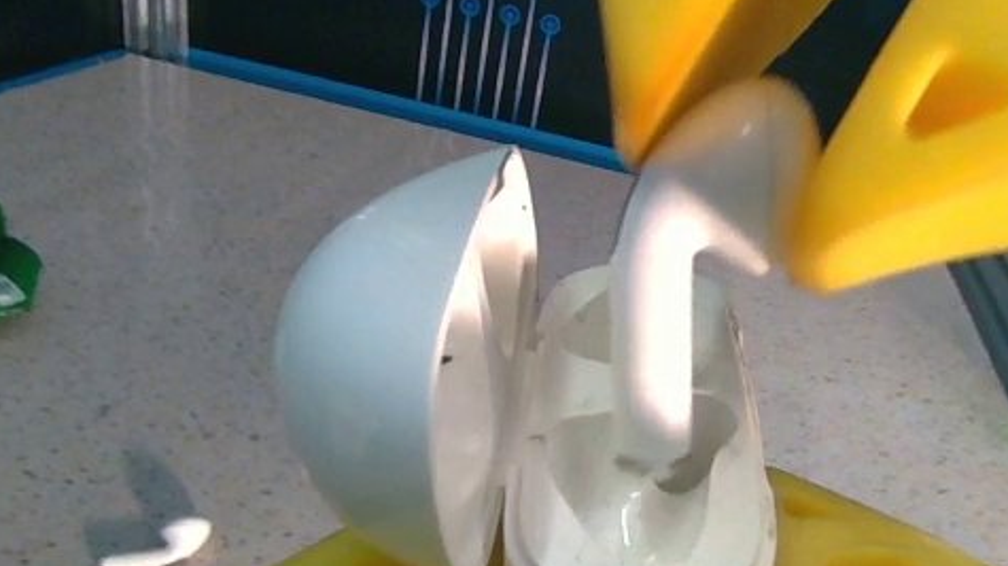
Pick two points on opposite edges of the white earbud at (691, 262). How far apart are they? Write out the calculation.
True size ≈ 3.1 cm
Edge pixels: (618, 455), (763, 77)
Apparent size = √((763 − 618)² + (455 − 77)²) = 405 px
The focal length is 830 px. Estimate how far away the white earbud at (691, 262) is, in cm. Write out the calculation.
Depth = focal length × true size / apparent size = 830 × 3.1 / 405 = 6.4 cm
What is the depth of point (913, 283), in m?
0.594
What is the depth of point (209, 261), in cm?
44.3
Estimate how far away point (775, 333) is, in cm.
49.3
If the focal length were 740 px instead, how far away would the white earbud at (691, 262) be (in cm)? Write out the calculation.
Depth = focal length × true size / apparent size = 740 × 3.1 / 405 = 5.7 cm
